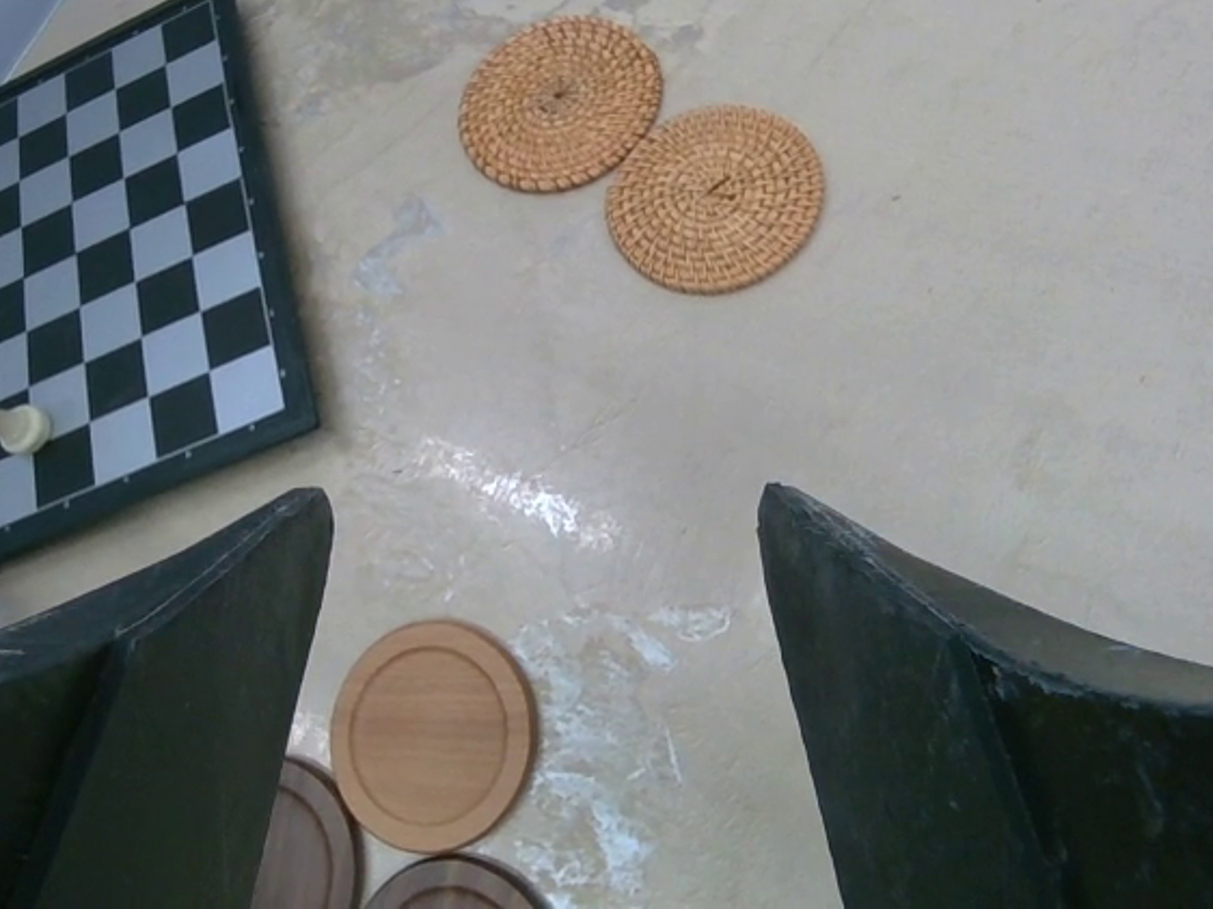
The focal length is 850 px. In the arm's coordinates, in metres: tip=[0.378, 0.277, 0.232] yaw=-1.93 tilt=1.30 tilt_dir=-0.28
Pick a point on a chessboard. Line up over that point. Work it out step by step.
Chessboard: pixel (63, 249)
Going straight down, the gripper lands at: (694, 652)
Error right in the image ≈ -0.332 m
Error up in the image ≈ 0.226 m
Image right, in the arm's axes = (cos(yaw), sin(yaw)) = (cos(-1.93), sin(-1.93)) = (-0.352, -0.936)
Image up, in the arm's axes = (-sin(yaw), cos(yaw)) = (0.936, -0.352)
Move = error right × image right + error up × image up = -0.332 × (-0.352, -0.936) + 0.226 × (0.936, -0.352) = (0.328, 0.231) m
Target = tip + move = (0.378, 0.277) + (0.328, 0.231) = (0.706, 0.508) m
Distance to move = √(0.328² + 0.231²) = 0.401 m
Lined up before moving (within 0.02 m)? 0.401 ≥ 0.02, so no
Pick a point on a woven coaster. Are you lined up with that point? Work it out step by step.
Woven coaster: pixel (562, 100)
Going straight down, the gripper lands at: (694, 652)
Error right in the image ≈ -0.046 m
Error up in the image ≈ 0.273 m
Image right, in the arm's axes = (cos(yaw), sin(yaw)) = (cos(-1.93), sin(-1.93)) = (-0.352, -0.936)
Image up, in the arm's axes = (-sin(yaw), cos(yaw)) = (0.936, -0.352)
Move = error right × image right + error up × image up = -0.046 × (-0.352, -0.936) + 0.273 × (0.936, -0.352) = (0.272, -0.053) m
Target = tip + move = (0.378, 0.277) + (0.272, -0.053) = (0.650, 0.224) m
Distance to move = √(0.272² + (-0.053)²) = 0.277 m
Lined up (within 0.02 m)? 0.277 ≥ 0.02, so no
